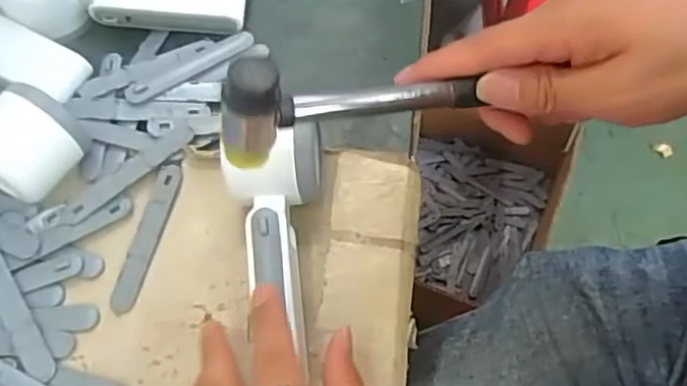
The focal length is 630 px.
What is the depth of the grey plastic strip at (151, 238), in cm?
39.4
